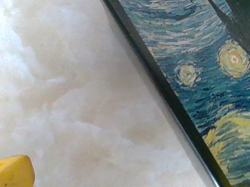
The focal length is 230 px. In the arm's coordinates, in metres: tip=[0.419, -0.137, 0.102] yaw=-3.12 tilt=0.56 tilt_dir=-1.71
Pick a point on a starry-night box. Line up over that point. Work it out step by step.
Starry-night box: pixel (246, 58)
Where the gripper would land: (138, 138)
Gap right in the picture ≈ 0.041 m
Gap up in the picture ≈ 0.046 m
Picture right, in the arm's axes = (cos(yaw), sin(yaw)) = (cos(-3.12), sin(-3.12)) = (-1.000, -0.022)
Picture up, in the arm's axes = (-sin(yaw), cos(yaw)) = (0.022, -1.000)
Move = gap right · picture right + gap up · picture up = 0.041 · (-1.000, -0.022) + 0.046 · (0.022, -1.000) = (-0.040, -0.047) m
Goal = tip + move = (0.419, -0.137) + (-0.040, -0.047) = (0.379, -0.184) m
Distance to move = √((-0.040)² + (-0.047)²) = 0.062 m
Already lined up (within 0.02 m)? 0.062 ≥ 0.02, so no
